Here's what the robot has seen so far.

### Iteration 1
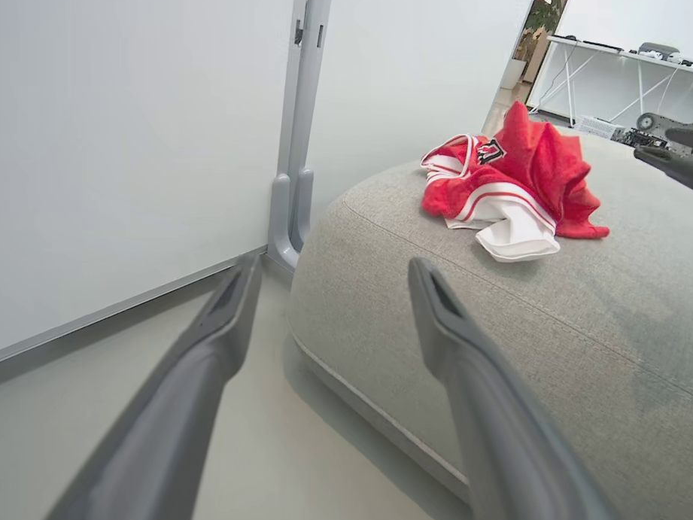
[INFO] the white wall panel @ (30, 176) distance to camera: 38.5 cm.
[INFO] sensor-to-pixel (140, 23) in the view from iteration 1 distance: 39.7 cm.

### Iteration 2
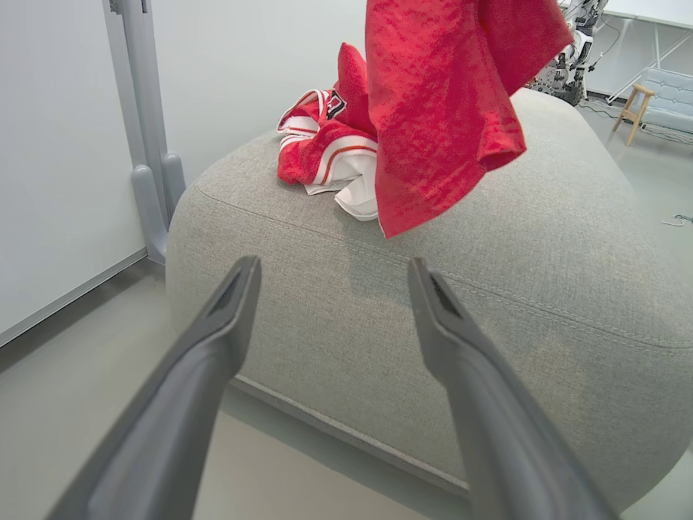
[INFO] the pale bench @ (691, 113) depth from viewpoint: 191.9 cm.
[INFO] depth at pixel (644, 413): 29.3 cm.
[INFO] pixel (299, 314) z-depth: 35.1 cm.
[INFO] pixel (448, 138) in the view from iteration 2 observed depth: 22.7 cm.
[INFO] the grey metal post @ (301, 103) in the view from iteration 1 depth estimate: 66.2 cm.
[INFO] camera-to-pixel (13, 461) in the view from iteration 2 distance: 41.4 cm.
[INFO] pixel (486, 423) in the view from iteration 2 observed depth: 6.6 cm.
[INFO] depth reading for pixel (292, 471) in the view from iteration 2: 47.1 cm.
